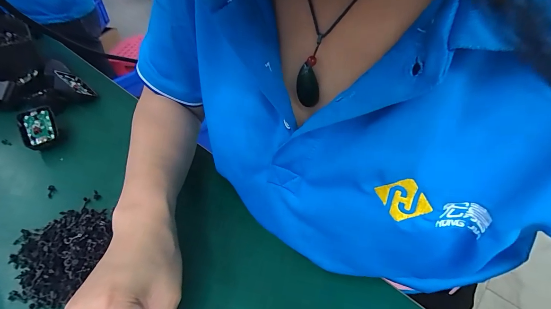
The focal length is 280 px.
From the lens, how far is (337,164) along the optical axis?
0.182 metres

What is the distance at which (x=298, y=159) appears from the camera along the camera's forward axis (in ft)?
0.659

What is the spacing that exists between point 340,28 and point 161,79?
222 millimetres

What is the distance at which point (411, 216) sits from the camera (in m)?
0.168

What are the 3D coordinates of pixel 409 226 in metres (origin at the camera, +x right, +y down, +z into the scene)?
(0.082, 0.044, 0.170)

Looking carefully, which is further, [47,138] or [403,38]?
[47,138]

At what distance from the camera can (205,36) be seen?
0.226 m

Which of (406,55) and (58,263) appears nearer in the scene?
(406,55)

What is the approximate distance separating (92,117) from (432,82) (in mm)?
549

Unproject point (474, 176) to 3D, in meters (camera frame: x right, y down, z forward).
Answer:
(0.102, 0.011, 0.145)

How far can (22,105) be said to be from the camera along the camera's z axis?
47.8cm

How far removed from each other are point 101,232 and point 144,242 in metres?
0.125

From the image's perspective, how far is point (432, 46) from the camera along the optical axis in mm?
114

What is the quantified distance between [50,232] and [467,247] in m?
0.373

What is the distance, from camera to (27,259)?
26.7 cm

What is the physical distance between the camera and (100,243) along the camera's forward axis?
0.278 metres

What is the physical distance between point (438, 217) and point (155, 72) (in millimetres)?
296

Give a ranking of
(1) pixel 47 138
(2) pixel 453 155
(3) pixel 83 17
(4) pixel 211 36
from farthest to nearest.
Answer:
(3) pixel 83 17
(1) pixel 47 138
(4) pixel 211 36
(2) pixel 453 155

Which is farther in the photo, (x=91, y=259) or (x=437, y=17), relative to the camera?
(x=91, y=259)

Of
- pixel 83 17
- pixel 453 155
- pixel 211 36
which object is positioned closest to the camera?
pixel 453 155

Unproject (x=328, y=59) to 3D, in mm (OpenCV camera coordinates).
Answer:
(32, -56, 169)

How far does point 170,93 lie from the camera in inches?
12.30

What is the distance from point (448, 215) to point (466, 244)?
0.026 meters
